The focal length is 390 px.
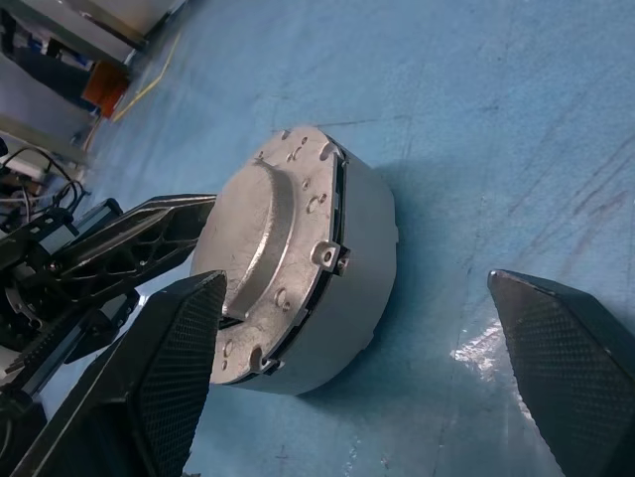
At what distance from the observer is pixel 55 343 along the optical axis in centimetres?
14.7

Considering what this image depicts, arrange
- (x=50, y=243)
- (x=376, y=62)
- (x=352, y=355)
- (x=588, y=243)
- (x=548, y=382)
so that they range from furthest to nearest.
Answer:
(x=376, y=62) > (x=50, y=243) > (x=352, y=355) > (x=588, y=243) > (x=548, y=382)

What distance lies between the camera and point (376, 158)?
0.179 metres

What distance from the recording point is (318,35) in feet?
0.866

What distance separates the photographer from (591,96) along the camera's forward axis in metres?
0.119

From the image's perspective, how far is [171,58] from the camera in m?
0.623

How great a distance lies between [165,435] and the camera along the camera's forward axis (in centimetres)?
6.7

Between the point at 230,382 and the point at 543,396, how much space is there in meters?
0.085

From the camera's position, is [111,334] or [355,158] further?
[111,334]

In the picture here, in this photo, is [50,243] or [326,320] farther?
[50,243]

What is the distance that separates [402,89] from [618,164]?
0.334 feet

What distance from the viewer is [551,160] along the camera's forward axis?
4.73 inches

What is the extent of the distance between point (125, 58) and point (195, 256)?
929 millimetres

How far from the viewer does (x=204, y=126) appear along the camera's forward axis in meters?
0.371

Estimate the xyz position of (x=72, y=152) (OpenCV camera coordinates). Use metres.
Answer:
(-0.501, -0.180, 0.806)

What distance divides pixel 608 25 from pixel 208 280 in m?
0.145

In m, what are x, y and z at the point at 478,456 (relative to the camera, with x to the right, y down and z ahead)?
(0.044, 0.058, 0.103)
